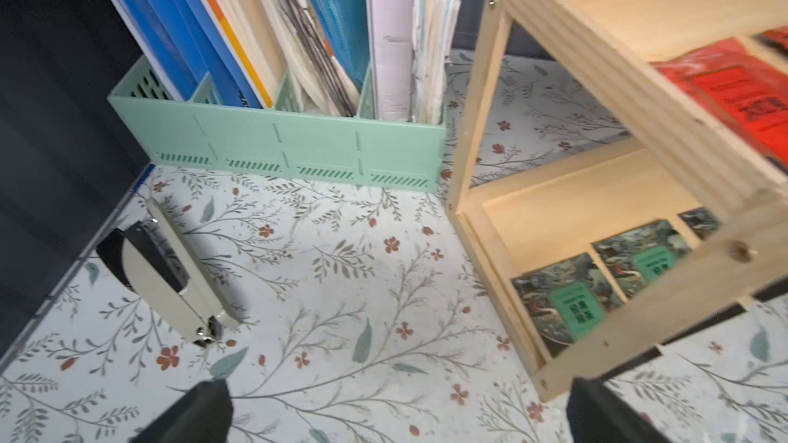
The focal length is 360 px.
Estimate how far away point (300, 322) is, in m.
0.315
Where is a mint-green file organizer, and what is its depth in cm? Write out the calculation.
Location: (279, 142)
Edges: (112, 106), (444, 142)
Apparent size = sqrt((444 - 112)^2 + (142 - 106)^2) = 334 px
True size ≈ 32.9 cm
Distance from the camera = focal length * true size / apparent size = 360 * 32.9 / 334 = 35.5 cm
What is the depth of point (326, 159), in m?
0.371
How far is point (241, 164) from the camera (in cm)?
39.6
